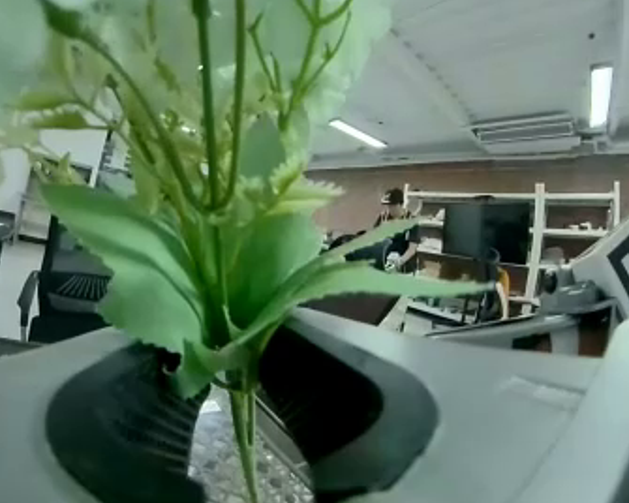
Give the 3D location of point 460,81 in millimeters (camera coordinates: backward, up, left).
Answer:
(-2819, 1731, -1745)

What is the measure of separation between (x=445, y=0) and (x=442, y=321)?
4.140m

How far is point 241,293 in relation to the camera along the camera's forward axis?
0.342ft

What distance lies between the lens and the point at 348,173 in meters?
5.091

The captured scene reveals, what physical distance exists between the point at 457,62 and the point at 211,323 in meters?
3.361

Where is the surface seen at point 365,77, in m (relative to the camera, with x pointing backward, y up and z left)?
(-2.902, 1.886, -0.676)

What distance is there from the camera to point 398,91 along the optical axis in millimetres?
3118

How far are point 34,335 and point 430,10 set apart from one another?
3.203 meters

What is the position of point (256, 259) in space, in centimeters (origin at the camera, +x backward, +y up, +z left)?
(-10.2, -0.3, 2.0)

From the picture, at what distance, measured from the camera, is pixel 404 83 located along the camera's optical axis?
292.6cm

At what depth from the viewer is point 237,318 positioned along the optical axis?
0.106 metres

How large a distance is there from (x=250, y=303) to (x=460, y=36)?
9.868ft

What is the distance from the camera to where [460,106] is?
337.6cm

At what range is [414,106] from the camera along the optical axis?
347.4 centimetres

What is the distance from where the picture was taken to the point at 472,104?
329.1 cm

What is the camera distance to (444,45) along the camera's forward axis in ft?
7.372
